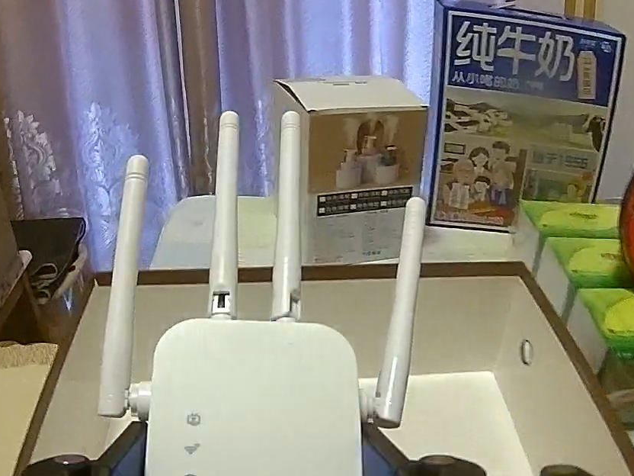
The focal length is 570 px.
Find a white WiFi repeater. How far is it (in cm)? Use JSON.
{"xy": [254, 411], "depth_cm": 12.2}
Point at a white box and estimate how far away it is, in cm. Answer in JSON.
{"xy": [360, 126], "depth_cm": 54.1}
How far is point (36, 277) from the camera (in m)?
1.455
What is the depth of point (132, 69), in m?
1.486
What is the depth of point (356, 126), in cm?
54.0
